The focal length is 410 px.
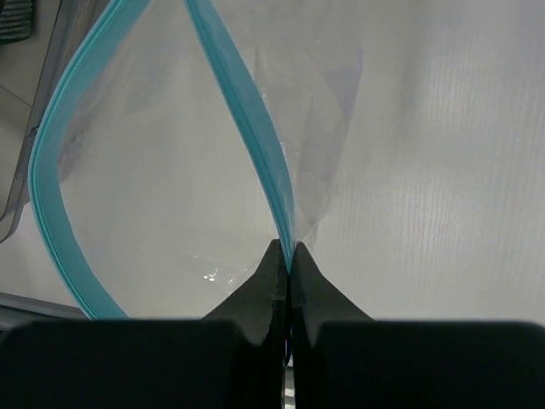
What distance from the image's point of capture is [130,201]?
1.168ft

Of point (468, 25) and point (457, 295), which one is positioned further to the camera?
point (457, 295)

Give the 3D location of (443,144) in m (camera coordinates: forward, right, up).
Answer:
(0.260, 0.113, 0.040)

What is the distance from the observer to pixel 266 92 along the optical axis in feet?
0.943

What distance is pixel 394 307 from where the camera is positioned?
31.3 cm

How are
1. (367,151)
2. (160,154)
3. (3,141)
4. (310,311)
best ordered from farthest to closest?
(3,141), (160,154), (367,151), (310,311)

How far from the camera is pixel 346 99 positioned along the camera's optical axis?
27.1 cm

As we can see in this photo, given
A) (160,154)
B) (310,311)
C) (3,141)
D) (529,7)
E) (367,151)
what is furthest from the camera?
(3,141)

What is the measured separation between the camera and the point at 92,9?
30.2 centimetres

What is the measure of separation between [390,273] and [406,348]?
0.936 feet

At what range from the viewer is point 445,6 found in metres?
0.233

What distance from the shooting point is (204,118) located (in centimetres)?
30.7

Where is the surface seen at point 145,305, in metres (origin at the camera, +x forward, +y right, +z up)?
(0.394, -0.121, -0.097)

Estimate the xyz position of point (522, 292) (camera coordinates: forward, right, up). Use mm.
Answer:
(278, 178, -63)

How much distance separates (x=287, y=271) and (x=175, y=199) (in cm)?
24.4

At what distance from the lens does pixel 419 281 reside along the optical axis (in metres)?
0.299

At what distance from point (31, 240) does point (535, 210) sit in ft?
1.444

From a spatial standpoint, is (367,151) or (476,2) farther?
(367,151)

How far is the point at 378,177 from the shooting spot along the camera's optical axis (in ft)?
0.923

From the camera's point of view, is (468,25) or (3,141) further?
(3,141)

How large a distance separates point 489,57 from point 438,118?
0.045 meters

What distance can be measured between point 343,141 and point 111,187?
0.206 meters

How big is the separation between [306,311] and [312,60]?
22.3cm
